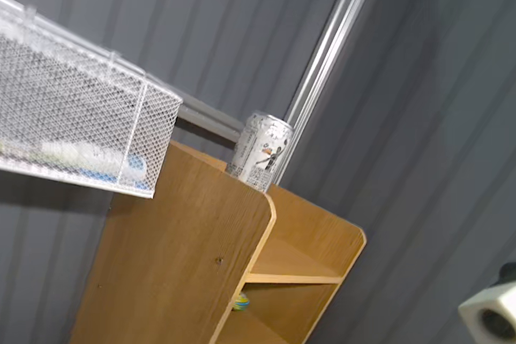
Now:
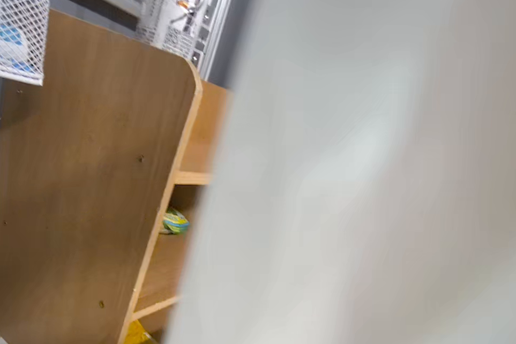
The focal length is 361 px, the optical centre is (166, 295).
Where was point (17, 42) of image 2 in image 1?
[140, 168]
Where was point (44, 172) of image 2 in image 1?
[139, 254]
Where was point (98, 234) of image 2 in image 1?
[175, 311]
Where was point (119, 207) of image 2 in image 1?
[196, 293]
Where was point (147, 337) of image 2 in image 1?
out of view
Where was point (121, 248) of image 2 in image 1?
[193, 326]
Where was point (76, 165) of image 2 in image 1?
[166, 254]
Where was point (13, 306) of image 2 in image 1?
out of view
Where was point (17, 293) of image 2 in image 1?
out of view
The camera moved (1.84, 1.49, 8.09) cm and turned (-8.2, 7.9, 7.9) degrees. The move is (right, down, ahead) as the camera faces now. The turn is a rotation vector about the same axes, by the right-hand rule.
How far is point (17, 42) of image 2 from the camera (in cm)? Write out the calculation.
Match in image 1: (140, 168)
Lens distortion: small, but non-square pixels can throw off triangulation
Depth by eye ≈ 30.6 cm
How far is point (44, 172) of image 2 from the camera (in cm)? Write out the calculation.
Match in image 1: (139, 254)
Lens distortion: small, but non-square pixels can throw off triangulation
Depth by eye ≈ 41.6 cm
